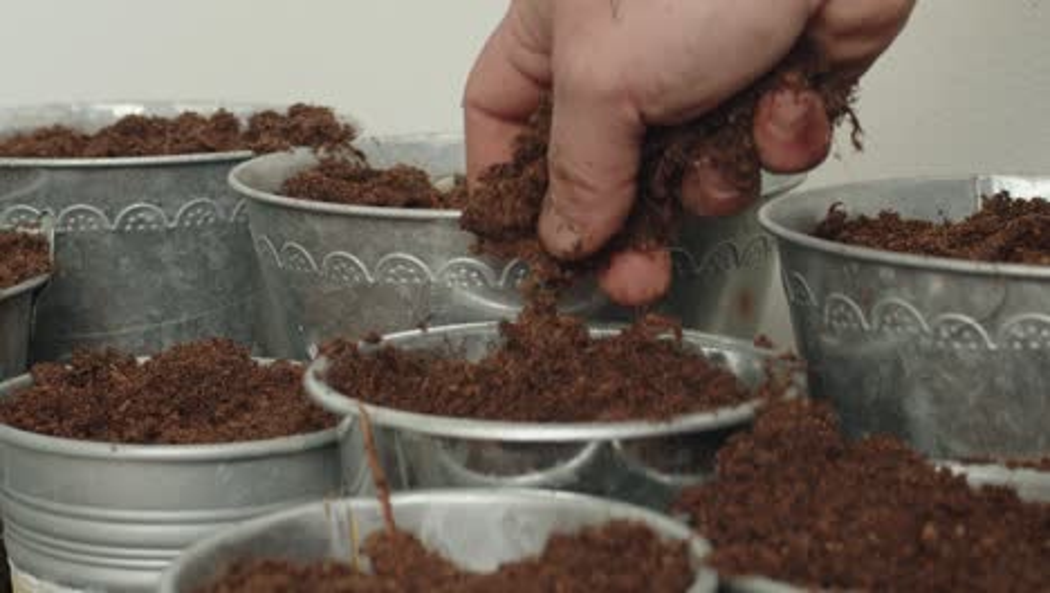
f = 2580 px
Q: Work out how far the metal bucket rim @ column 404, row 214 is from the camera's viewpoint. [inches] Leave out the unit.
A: 23.3
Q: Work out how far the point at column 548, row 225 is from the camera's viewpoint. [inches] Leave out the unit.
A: 22.4
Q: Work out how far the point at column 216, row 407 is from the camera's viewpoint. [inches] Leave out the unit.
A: 23.3
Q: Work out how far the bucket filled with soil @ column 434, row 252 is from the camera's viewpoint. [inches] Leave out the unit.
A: 23.5
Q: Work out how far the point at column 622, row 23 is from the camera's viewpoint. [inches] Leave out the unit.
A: 20.8
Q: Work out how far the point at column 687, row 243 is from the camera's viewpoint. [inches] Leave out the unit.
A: 24.0
